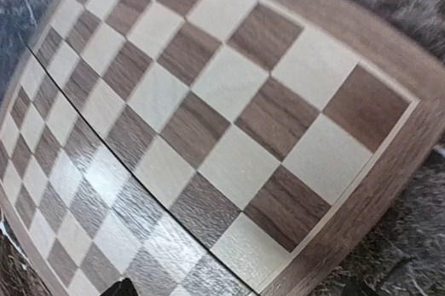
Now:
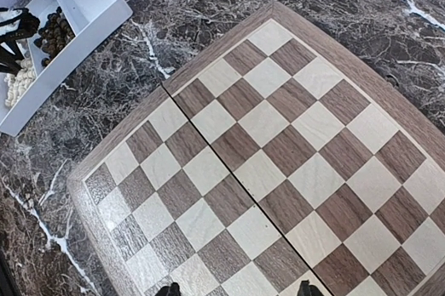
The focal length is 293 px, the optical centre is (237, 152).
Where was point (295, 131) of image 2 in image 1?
[131, 45]
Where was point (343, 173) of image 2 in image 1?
[185, 77]
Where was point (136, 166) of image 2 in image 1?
[19, 134]
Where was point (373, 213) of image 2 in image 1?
[232, 124]
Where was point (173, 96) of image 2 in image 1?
[35, 53]
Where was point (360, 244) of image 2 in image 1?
[219, 169]
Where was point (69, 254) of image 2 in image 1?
[8, 235]
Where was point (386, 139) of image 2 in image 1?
[240, 18]
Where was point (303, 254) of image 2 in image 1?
[155, 193]
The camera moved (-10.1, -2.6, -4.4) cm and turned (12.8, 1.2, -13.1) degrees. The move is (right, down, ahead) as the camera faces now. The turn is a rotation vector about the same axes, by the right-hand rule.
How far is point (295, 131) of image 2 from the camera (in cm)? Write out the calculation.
Match in image 1: (131, 45)
Lens distortion: too large to triangulate
Estimated depth ≈ 21.9 cm
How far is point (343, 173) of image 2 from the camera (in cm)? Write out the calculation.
Match in image 1: (185, 77)
Lens distortion: too large to triangulate
Estimated depth ≈ 20.0 cm
